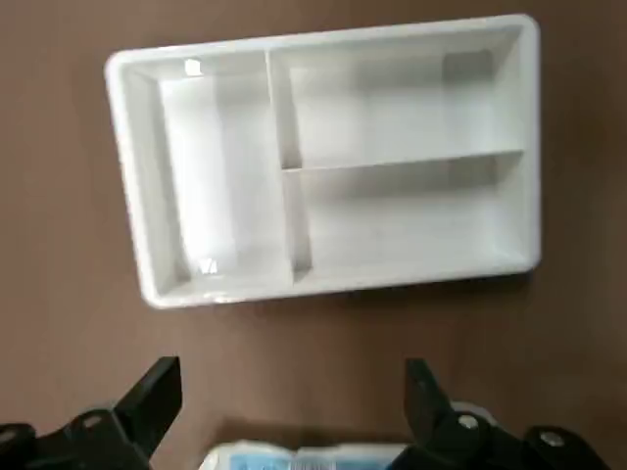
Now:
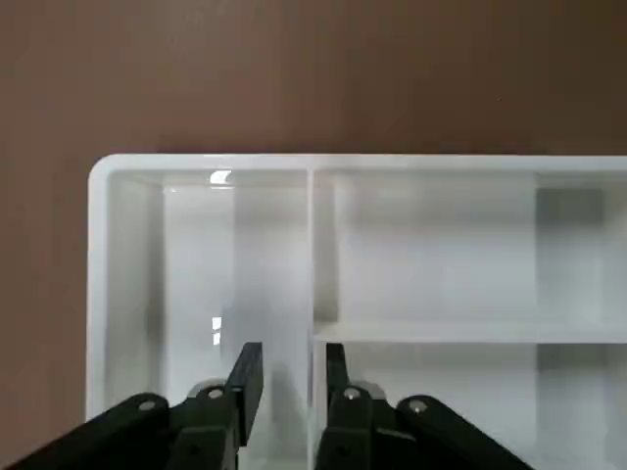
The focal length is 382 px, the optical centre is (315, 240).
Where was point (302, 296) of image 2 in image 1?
[274, 154]
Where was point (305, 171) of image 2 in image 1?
[262, 51]
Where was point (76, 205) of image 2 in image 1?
[93, 103]
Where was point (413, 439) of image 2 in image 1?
on the gripper
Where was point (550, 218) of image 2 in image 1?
[453, 77]
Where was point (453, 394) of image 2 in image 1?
[390, 214]
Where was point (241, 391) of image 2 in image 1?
on the gripper
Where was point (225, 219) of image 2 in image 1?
[210, 102]
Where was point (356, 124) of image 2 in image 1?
[300, 15]
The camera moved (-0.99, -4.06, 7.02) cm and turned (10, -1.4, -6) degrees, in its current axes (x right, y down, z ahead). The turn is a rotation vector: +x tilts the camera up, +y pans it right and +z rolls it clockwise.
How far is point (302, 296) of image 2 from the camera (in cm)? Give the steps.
Same point in image 1: (274, 154)
Lens distortion: small
With the camera's turn undone = (274, 154) rotated by (-10, 1.4, 6) degrees = (290, 219)
Parallax in y = 219 − 296 = -77 px
Pixels from centre = 219 − 240 = -21 px
Depth = (focal length × move down − pixels from centre × move ahead) ÷ parallax = (382 × (-4.06) − (-21) × 7.02) ÷ (-77) = (-1550.92 − (-147.42)) ÷ (-77) = -1403.5 ÷ (-77) = 18.2 cm
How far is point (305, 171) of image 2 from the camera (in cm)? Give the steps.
Same point in image 1: (262, 51)
Lens distortion: small
With the camera's turn undone = (262, 51) rotated by (-10, 1.4, 6) degrees = (290, 125)
Parallax in y = 125 − 171 = -46 px
Pixels from centre = 125 − 240 = -115 px
Depth = (focal length × move down − pixels from centre × move ahead) ÷ parallax = (382 × (-4.06) − (-115) × 7.02) ÷ (-46) = (-1550.92 − (-807.3)) ÷ (-46) = -743.62 ÷ (-46) = 16.2 cm
